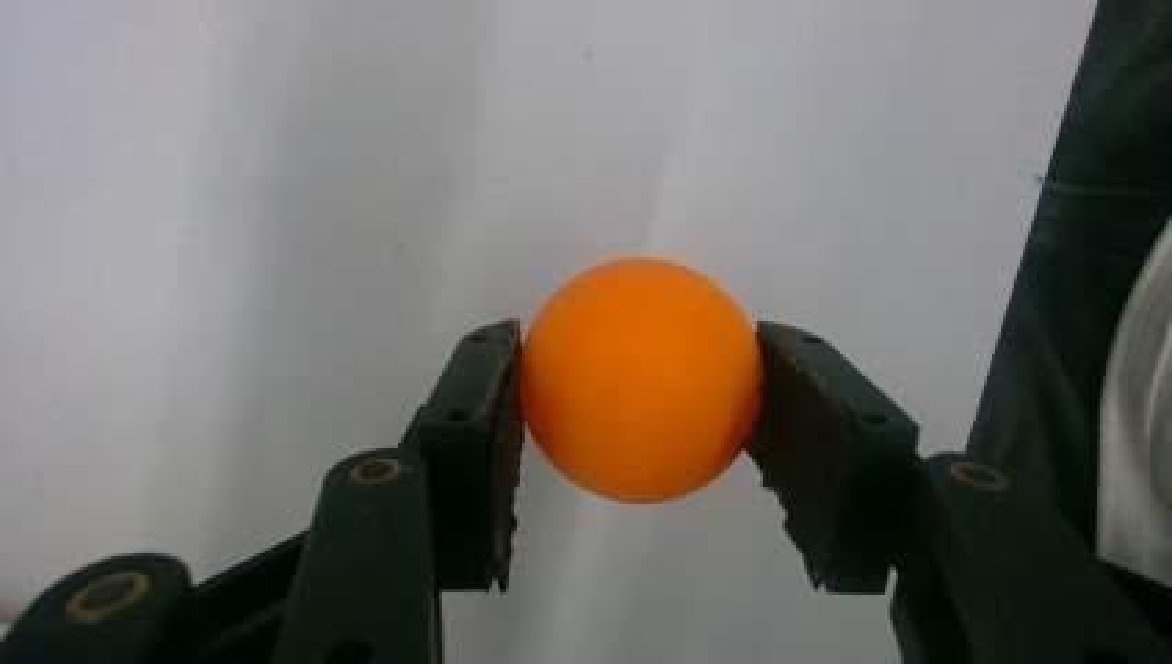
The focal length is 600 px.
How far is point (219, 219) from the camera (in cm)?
17.0
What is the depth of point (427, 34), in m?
0.162
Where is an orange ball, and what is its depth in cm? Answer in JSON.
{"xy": [639, 355], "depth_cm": 7.6}
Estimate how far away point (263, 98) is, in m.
0.165
